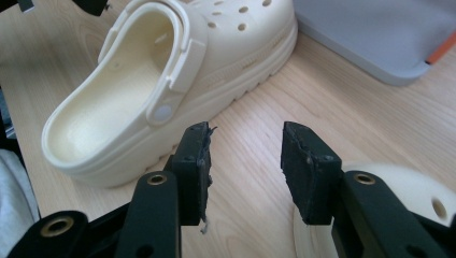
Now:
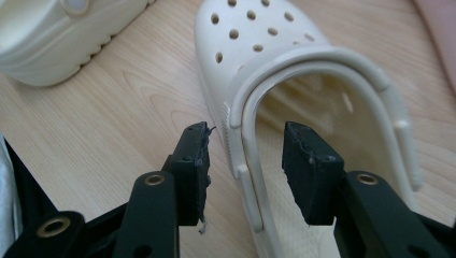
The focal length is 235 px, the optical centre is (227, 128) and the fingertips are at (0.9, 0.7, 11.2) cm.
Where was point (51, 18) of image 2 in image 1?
[130, 131]
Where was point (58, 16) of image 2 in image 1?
[138, 128]
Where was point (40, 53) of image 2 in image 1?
[114, 162]
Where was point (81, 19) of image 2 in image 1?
[161, 127]
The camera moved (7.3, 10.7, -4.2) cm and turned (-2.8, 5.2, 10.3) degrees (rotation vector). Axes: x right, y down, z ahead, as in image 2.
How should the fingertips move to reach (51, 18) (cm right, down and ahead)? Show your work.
Same point in image 1: (130, 131)
Lens distortion: small
With the camera's turn undone = (130, 131) rotated by (2.8, -5.2, -10.3) degrees = (105, 139)
Parallax in y = 139 - 18 = 121 px
Pixels from centre = 139 - 128 = 11 px
Depth = (focal length * move down - pixels from centre * move ahead) / parallax = (235 * 10.7 - 11 * (-4.2)) / 121 = (2514.5 - (-46.2)) / 121 = 2560.7 / 121 = 21.2 cm
Right of the camera ~ -16.1 cm
Down from the camera ~ -10.1 cm
Offset = (right, down, depth) - fingertips = (-16.1, -10.1, 21.2) - (0.9, 0.7, 11.2) = (-17.0, -10.8, 10.0) cm
Between the fingers? no
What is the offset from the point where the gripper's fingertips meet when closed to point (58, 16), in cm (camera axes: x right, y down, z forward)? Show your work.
Same point in image 1: (138, 128)
Lens distortion: small
With the camera's turn undone = (138, 128) rotated by (2.8, -5.2, -10.3) degrees = (113, 135)
Parallax in y = 135 - 16 = 119 px
Pixels from centre = 135 - 128 = 7 px
Depth = (focal length * move down - pixels from centre * move ahead) / parallax = (235 * 10.7 - 7 * (-4.2)) / 119 = (2514.5 - (-29.4)) / 119 = 2543.9 / 119 = 21.4 cm
Right of the camera ~ -15.6 cm
Down from the camera ~ -10.3 cm
Offset = (right, down, depth) - fingertips = (-15.6, -10.3, 21.4) - (0.9, 0.7, 11.2) = (-16.5, -11.0, 10.2) cm
Between the fingers? no
